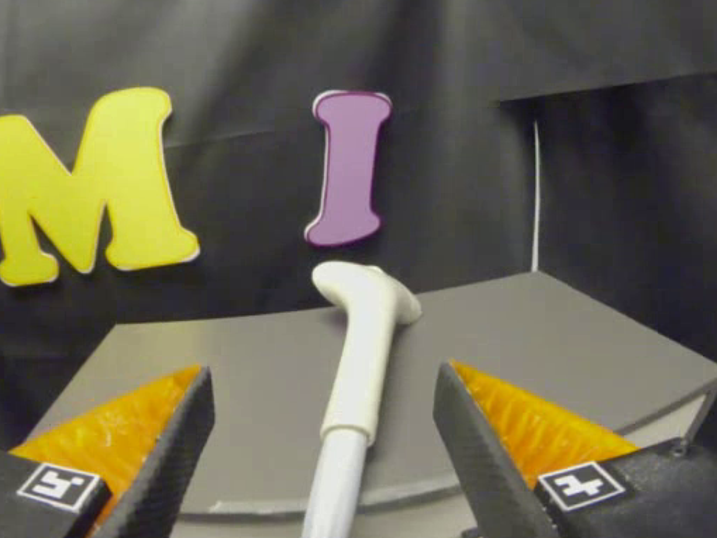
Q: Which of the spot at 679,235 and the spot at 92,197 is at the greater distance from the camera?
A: the spot at 92,197
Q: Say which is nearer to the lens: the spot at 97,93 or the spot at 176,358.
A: the spot at 176,358
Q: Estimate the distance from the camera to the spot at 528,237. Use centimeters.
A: 74.2 centimetres
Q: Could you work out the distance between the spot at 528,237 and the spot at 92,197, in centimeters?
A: 72.6 centimetres
